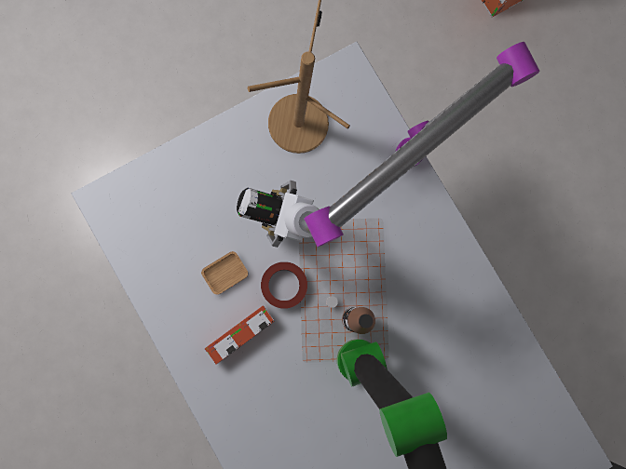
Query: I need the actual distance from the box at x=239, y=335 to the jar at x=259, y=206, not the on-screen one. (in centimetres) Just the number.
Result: 32
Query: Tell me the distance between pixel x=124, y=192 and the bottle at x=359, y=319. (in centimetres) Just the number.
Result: 67
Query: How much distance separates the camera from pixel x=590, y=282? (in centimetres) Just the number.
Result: 250
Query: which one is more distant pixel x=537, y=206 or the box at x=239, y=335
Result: pixel x=537, y=206
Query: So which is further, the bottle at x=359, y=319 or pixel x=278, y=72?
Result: pixel x=278, y=72
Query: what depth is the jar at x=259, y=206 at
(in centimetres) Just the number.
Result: 135
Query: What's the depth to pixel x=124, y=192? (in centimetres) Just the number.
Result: 150
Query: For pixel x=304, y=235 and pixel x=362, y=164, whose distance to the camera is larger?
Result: pixel x=362, y=164
